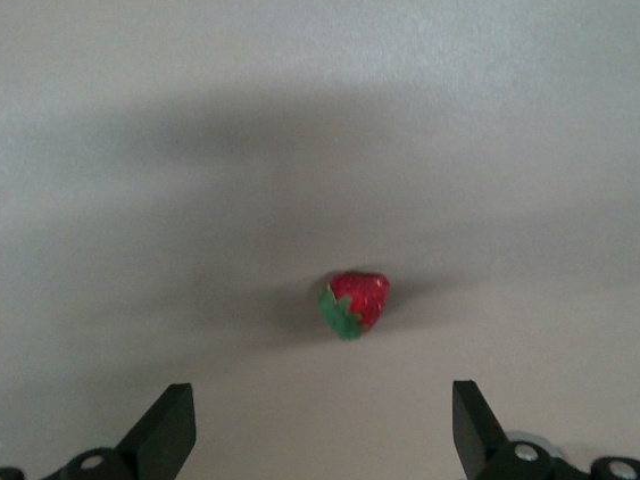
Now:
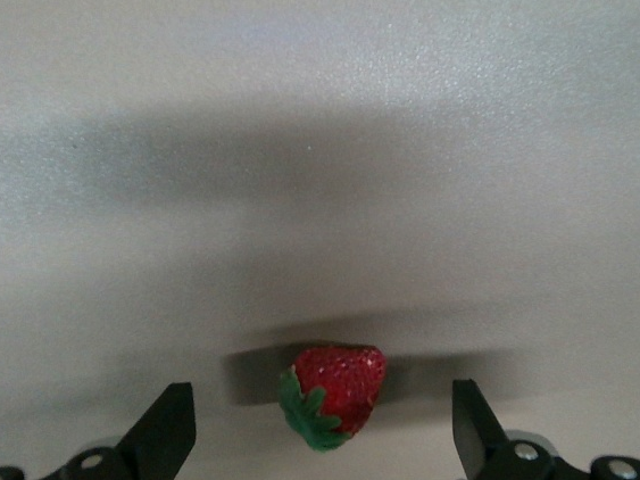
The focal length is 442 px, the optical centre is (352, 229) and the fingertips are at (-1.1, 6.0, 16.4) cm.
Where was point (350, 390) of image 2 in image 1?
[366, 299]
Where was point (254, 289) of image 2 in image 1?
[283, 225]
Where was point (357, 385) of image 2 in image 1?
[371, 296]
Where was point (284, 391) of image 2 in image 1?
[321, 300]
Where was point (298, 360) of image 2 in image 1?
[331, 280]
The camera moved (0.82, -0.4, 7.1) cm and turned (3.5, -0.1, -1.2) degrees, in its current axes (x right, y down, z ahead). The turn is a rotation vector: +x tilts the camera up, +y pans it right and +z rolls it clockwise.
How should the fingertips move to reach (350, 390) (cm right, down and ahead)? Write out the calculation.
Match in image 1: (366, 299)
Lens distortion: small
Without the rotation = (366, 299) rotated by (-3.5, 0.1, 1.2) degrees = (365, 327)
Shift in y = 327 - 390 = -63 px
Pixels from centre = 327 - 229 = 98 px
Depth = (focal length × move down - pixels from centre × move ahead) / shift = (442 × (-0.4) - 98 × 7.1) / (-63) = (-176.8 - 695.8) / (-63) = -872.6 / (-63) = 13.9 cm
Right of the camera = (x - centre x) × depth / focal length = (350 - 352) × 13.9 / 442 = -0.1 cm
Down from the camera = (y - centre y) × depth / focal length = (390 - 229) × 13.9 / 442 = 5.1 cm
From the fingertips = (right, down, depth) - fingertips = (-0.1, 5.1, 13.9) - (-1.1, 6.0, 16.4) = (1.0, -0.9, -2.5) cm
Between the fingers? maybe
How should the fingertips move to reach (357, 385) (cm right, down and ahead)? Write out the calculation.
Match in image 1: (371, 296)
Lens distortion: small
Without the rotation = (371, 296) rotated by (-3.5, 0.1, 1.2) degrees = (370, 324)
Shift in y = 324 - 385 = -61 px
Pixels from centre = 324 - 229 = 95 px
Depth = (focal length × move down - pixels from centre × move ahead) / shift = (442 × (-0.4) - 95 × 7.1) / (-61) = (-176.8 - 674.5) / (-61) = -851.3 / (-61) = 14.0 cm
Right of the camera = (x - centre x) × depth / focal length = (357 - 352) × 14.0 / 442 = 0.2 cm
Down from the camera = (y - centre y) × depth / focal length = (385 - 229) × 14.0 / 442 = 4.9 cm
From the fingertips = (right, down, depth) - fingertips = (0.2, 4.9, 14.0) - (-1.1, 6.0, 16.4) = (1.3, -1.1, -2.4) cm
Between the fingers? maybe
